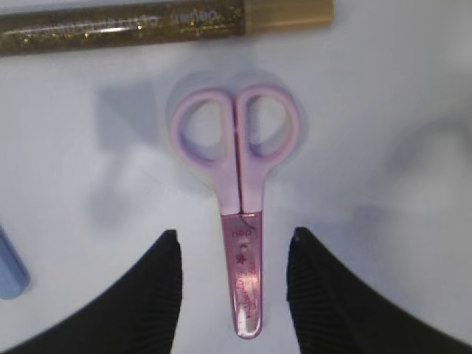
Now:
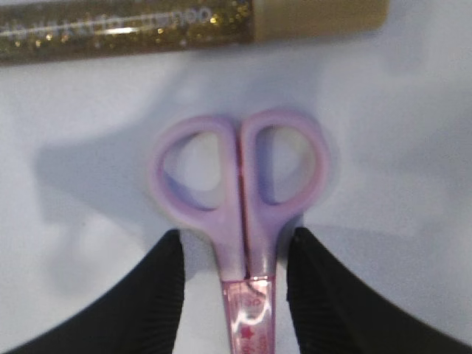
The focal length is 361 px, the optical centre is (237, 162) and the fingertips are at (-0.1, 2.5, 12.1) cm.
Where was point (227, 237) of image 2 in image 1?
[225, 181]
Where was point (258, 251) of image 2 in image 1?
[249, 192]
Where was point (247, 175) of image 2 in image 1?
[241, 134]
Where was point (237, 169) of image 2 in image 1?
[234, 130]
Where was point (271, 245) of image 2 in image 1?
[259, 188]
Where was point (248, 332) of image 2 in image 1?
[241, 258]
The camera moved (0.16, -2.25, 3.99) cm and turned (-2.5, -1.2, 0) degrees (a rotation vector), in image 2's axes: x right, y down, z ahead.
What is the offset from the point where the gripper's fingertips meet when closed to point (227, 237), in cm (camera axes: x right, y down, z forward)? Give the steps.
Same point in image 1: (225, 181)
Lens distortion: small
Without the rotation = (225, 181) rotated by (2.5, 1.2, 0) degrees = (233, 165)
Shift in y = 165 - 237 = -72 px
Pixels from centre = 165 - 162 = 3 px
Depth = (focal length * move down - pixels from centre * move ahead) / shift = (361 * (-2.25) - 3 * 3.99) / (-72) = (-812.25 - 11.97) / (-72) = -824.22 / (-72) = 11.4 cm
Right of the camera = (x - centre x) * depth / focal length = (227 - 237) * 11.4 / 361 = -0.3 cm
Down from the camera = (y - centre y) * depth / focal length = (237 - 162) * 11.4 / 361 = 2.4 cm
Offset = (right, down, depth) - fingertips = (-0.3, 2.4, 11.4) - (-0.1, 2.5, 12.1) = (-0.2, -0.1, -0.7) cm
Between the fingers? yes
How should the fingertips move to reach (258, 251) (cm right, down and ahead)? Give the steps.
Same point in image 1: (249, 192)
Lens distortion: small
Without the rotation = (249, 192) rotated by (2.5, 1.2, 0) degrees = (257, 176)
Shift in y = 176 - 251 = -75 px
Pixels from centre = 176 - 162 = 14 px
Depth = (focal length * move down - pixels from centre * move ahead) / shift = (361 * (-2.25) - 14 * 3.99) / (-75) = (-812.25 - 55.86) / (-75) = -868.11 / (-75) = 11.6 cm
Right of the camera = (x - centre x) * depth / focal length = (258 - 237) * 11.6 / 361 = 0.7 cm
Down from the camera = (y - centre y) * depth / focal length = (251 - 162) * 11.6 / 361 = 2.9 cm
Offset = (right, down, depth) - fingertips = (0.7, 2.9, 11.6) - (-0.1, 2.5, 12.1) = (0.8, 0.4, -0.5) cm
Between the fingers? yes
